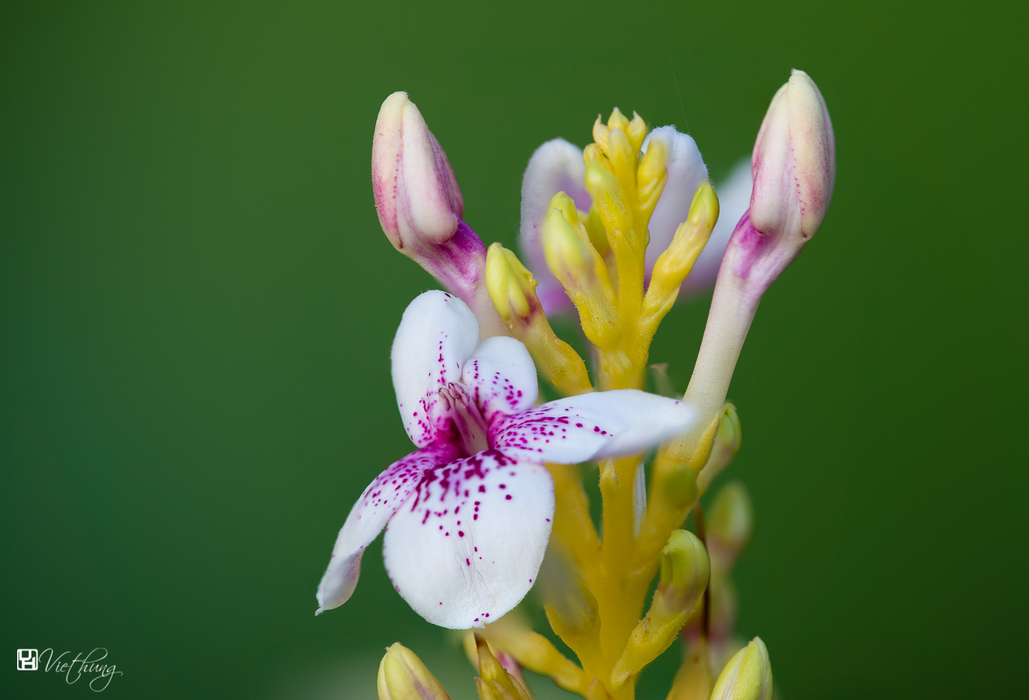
Depth of the pink-tipped flower bud seen at column 427, row 207 from the viewer?
(a) 81 millimeters
(b) 41 millimeters
(c) 21 millimeters
Answer: a
Please report the distance between the lens and the white and pink bud seen at column 765, row 234.
(a) 249 millimeters
(b) 438 millimeters
(c) 142 millimeters
(d) 81 millimeters
Answer: d
how far the pink-tipped flower bud seen at column 427, row 207 from the white and pink bud seen at column 765, row 234
(a) 13 millimeters
(b) 24 millimeters
Answer: b
Work out whether point column 542, row 179 or point column 409, row 506 is the more distant one.
(a) point column 542, row 179
(b) point column 409, row 506
Answer: a
I want to know how far point column 415, row 193 is from the camera.
(a) 80 millimeters
(b) 169 millimeters
Answer: a
